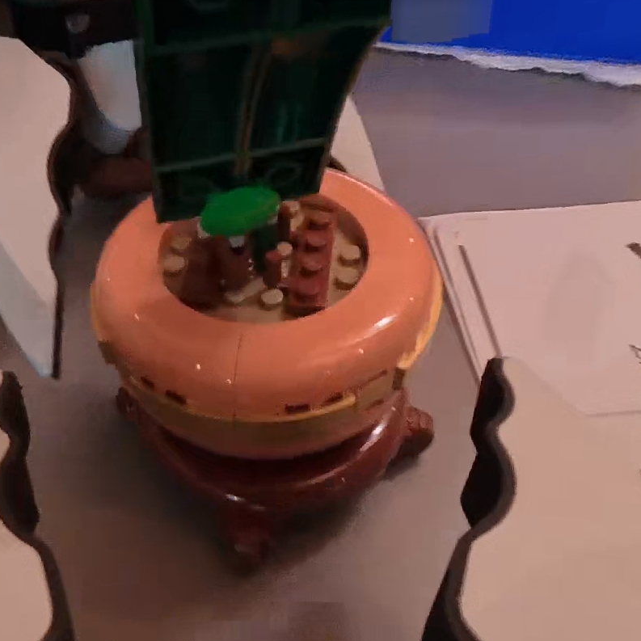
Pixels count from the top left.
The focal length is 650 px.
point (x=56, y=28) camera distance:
7.8 in
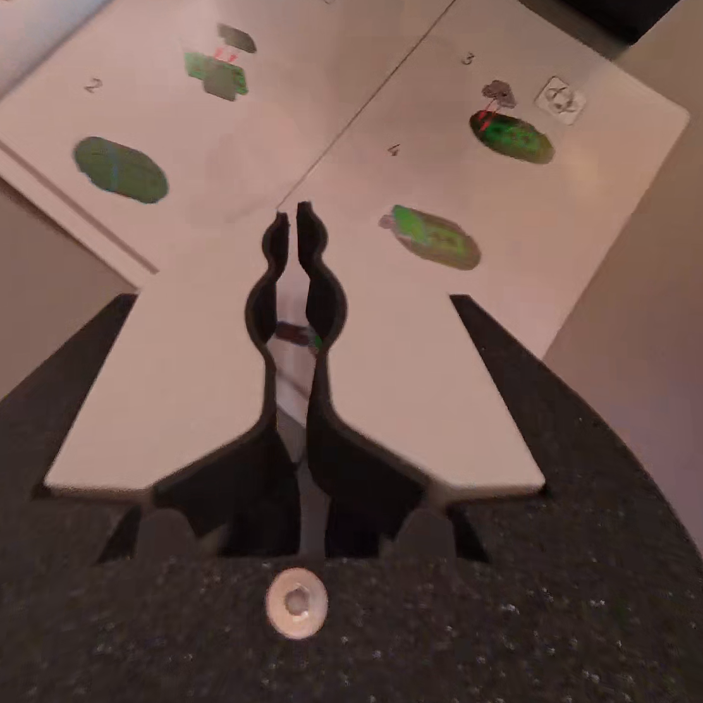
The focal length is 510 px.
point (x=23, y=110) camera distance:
5.8 in
